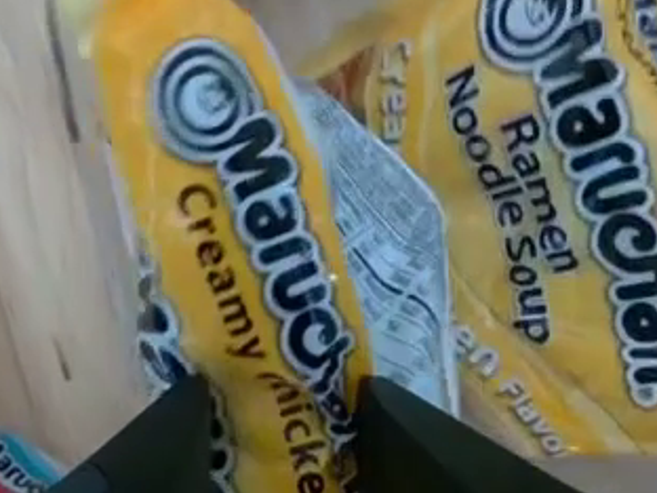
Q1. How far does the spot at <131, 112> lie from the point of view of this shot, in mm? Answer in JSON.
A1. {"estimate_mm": 98}

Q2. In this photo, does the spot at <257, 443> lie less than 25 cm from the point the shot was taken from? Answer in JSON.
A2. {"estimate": true}

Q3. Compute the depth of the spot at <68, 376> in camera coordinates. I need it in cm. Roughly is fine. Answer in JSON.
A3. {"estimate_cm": 23}

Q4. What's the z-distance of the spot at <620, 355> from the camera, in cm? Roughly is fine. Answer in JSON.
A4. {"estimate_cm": 15}

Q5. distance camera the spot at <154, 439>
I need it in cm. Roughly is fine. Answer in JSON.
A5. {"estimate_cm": 8}

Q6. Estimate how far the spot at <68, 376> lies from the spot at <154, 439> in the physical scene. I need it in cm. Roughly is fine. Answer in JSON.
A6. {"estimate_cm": 17}

